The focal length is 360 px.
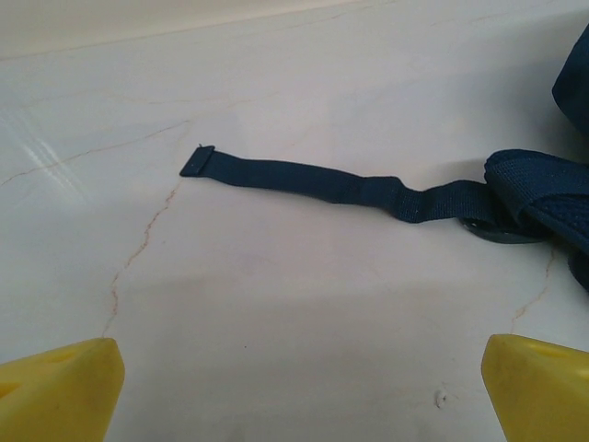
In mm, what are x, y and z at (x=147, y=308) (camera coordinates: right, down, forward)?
(-70, 43, 171)

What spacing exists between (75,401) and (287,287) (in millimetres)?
104

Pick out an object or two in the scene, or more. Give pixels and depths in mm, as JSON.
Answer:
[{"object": "thin webbing strap", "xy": [304, 180], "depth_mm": 208}]

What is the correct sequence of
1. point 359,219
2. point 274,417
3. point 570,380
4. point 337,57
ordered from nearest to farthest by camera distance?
point 570,380 < point 274,417 < point 359,219 < point 337,57

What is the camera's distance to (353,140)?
0.229m

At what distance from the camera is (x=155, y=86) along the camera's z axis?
29.6 cm

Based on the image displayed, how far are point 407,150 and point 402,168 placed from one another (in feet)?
0.054

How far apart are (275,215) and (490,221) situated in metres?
0.107

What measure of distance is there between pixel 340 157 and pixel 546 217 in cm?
11.2

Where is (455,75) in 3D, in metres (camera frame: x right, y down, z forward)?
(0.116, -0.105, 0.262)

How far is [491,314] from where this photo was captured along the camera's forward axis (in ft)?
0.502

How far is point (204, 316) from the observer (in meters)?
0.166

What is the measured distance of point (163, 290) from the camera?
17.7 cm

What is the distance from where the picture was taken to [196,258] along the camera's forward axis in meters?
0.186

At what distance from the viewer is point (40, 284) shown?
18.7cm

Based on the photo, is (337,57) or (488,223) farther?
(337,57)

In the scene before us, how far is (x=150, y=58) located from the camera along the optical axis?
0.327m

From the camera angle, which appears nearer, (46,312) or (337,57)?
(46,312)
